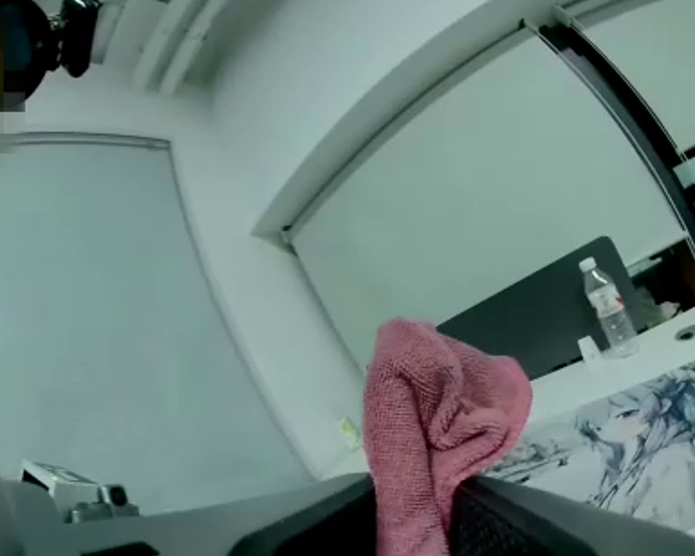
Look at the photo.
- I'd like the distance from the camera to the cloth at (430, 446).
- The camera is 8.2 cm from the cloth at (430, 446).
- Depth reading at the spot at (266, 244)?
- The depth is 129.4 cm.
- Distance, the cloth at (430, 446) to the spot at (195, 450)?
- I'd say 87.6 cm.
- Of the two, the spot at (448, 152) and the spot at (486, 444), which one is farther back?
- The spot at (448, 152) sits farther back.
